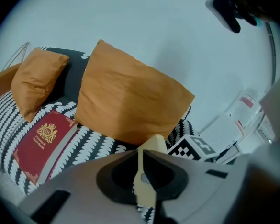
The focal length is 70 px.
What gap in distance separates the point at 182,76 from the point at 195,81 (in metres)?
0.111

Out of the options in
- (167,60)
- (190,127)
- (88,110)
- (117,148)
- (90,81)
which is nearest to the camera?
(90,81)

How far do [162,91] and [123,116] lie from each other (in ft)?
0.563

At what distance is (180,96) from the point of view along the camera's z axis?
28.2 cm

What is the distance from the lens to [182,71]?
0.367 meters

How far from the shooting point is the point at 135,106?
25.6 cm

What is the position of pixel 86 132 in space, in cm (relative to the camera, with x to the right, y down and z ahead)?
(-23.8, 9.0, 27.1)

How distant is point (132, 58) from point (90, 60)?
155mm

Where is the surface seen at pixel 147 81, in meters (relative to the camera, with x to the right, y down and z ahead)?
(0.024, -0.104, 0.233)

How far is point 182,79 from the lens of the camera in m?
0.394

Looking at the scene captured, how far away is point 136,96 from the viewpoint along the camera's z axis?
0.244m

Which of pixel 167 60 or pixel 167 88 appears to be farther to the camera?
pixel 167 60

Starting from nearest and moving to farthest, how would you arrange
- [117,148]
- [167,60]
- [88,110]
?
1. [88,110]
2. [117,148]
3. [167,60]

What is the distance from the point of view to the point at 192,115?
54.9cm

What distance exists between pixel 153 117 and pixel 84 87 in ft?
0.933

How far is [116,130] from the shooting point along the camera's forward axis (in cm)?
28.6

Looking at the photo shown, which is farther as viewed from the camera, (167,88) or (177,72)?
(177,72)

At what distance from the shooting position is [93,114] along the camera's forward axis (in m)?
0.256

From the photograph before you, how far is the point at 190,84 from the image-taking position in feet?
1.345

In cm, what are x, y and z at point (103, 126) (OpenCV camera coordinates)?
(-15.1, 6.0, 27.8)

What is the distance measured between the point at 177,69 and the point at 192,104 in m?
0.299

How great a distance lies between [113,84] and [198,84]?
0.531 m
